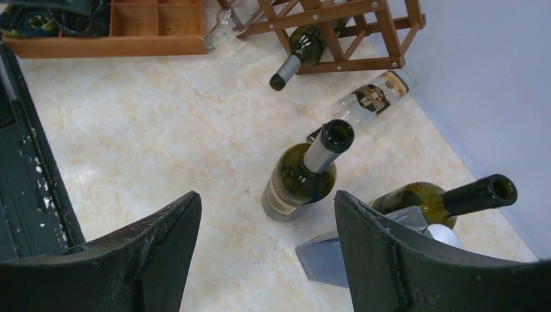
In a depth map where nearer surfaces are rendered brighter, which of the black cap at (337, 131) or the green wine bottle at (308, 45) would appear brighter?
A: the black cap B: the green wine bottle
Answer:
A
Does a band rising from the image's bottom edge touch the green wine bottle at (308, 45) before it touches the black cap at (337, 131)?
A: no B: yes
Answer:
A
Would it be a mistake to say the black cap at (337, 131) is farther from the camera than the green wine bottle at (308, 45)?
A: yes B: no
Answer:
A
